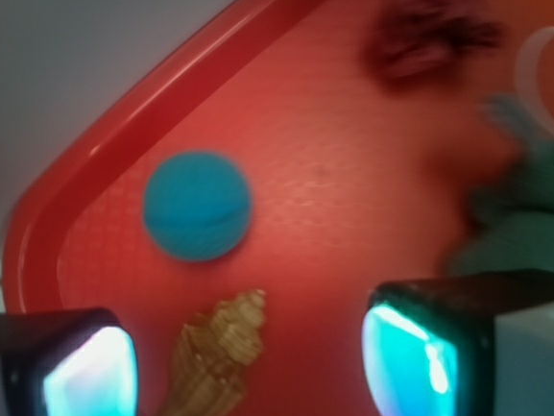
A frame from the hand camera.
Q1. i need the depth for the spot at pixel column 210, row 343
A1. 12.2 centimetres.

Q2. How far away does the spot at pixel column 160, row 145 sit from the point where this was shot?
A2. 13.8 centimetres.

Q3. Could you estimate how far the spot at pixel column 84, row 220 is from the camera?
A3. 13.5 centimetres.

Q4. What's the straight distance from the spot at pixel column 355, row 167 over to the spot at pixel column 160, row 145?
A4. 8.5 centimetres.

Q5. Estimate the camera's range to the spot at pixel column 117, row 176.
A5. 13.6 centimetres.

